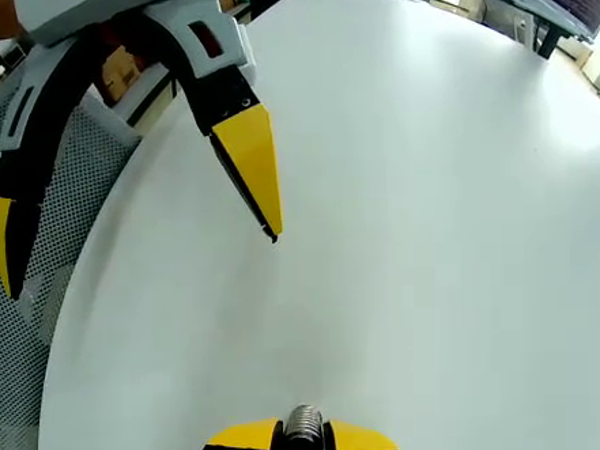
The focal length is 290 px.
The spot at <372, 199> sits 184 millimeters from the camera.
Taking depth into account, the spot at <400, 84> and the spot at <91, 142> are 282 millimeters apart.
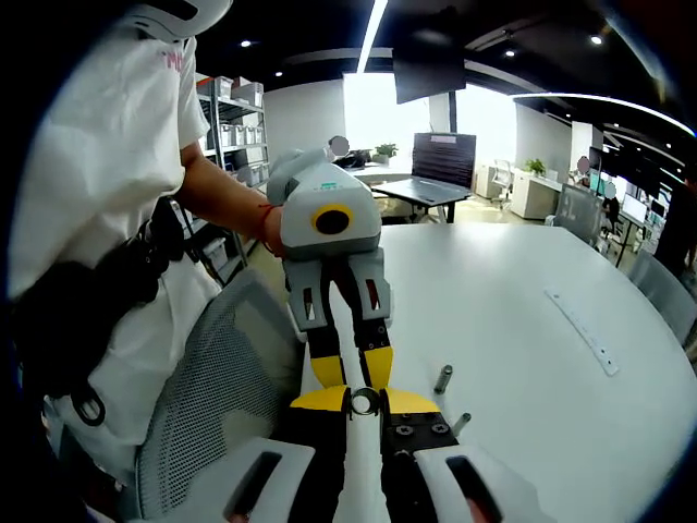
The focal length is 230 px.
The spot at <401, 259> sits 602 millimeters from the camera.
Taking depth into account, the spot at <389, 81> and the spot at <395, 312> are 4417 millimeters apart.
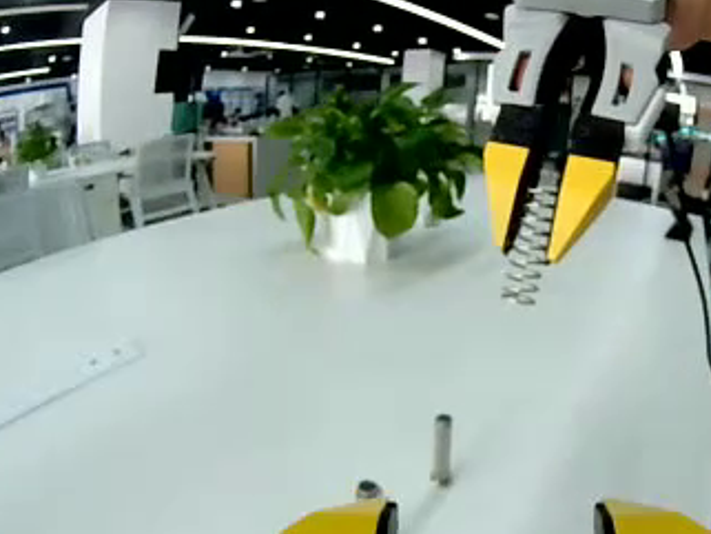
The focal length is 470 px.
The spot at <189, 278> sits 737 millimeters from the camera.
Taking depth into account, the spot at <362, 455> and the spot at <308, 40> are 6674 millimeters apart.
